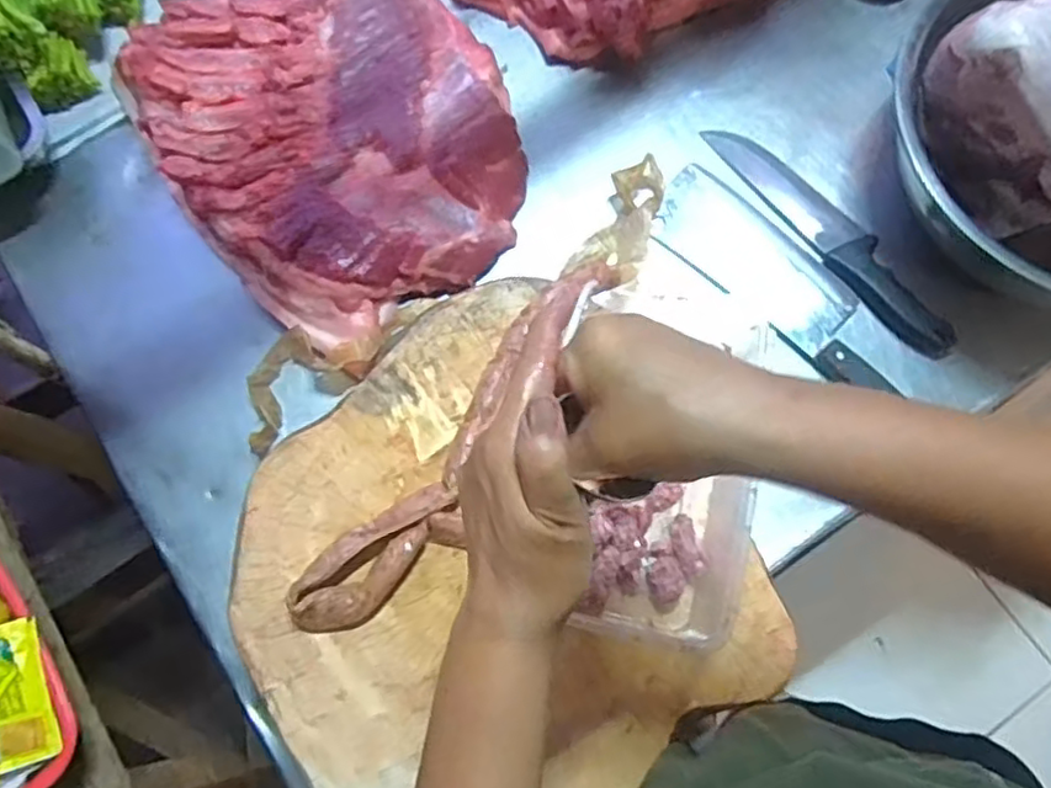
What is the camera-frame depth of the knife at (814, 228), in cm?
75.4
